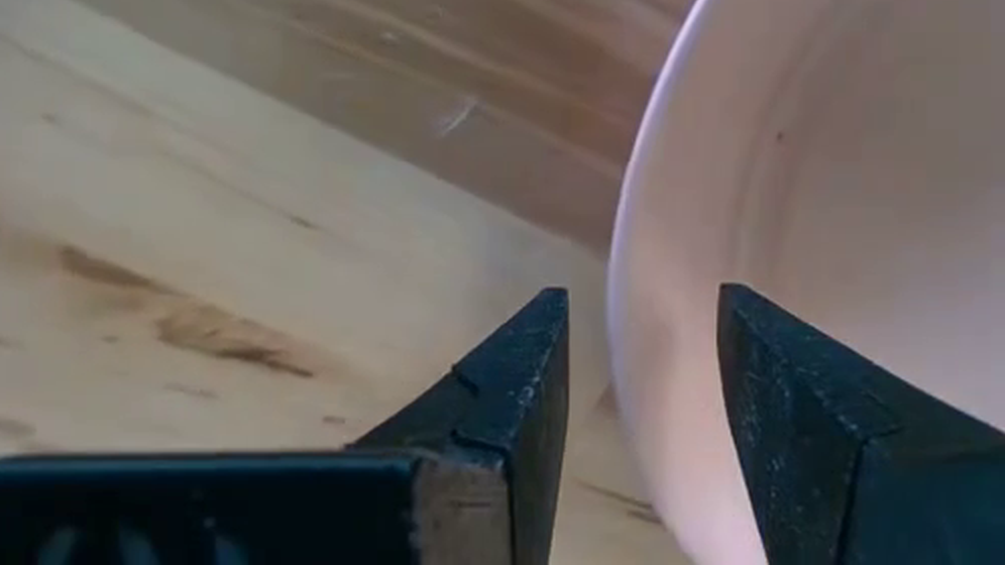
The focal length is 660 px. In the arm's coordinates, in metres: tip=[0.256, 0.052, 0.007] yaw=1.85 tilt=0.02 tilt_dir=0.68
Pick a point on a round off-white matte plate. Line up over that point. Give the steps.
Round off-white matte plate: at (927, 150)
Where the gripper would land: (643, 295)
Error right in the image ≈ 0.054 m
Error up in the image ≈ 0.022 m
Image right, in the arm's axes = (cos(yaw), sin(yaw)) = (cos(1.85), sin(1.85)) = (-0.276, 0.961)
Image up, in the arm's axes = (-sin(yaw), cos(yaw)) = (-0.961, -0.276)
Move = error right · image right + error up · image up = 0.054 · (-0.276, 0.961) + 0.022 · (-0.961, -0.276) = (-0.036, 0.046) m
Goal = tip + move = (0.256, 0.052) + (-0.036, 0.046) = (0.220, 0.098) m
Length of the move = √((-0.036)² + 0.046²) = 0.058 m
Lined up before the move (within 0.02 m)? 0.058 ≥ 0.02, so no
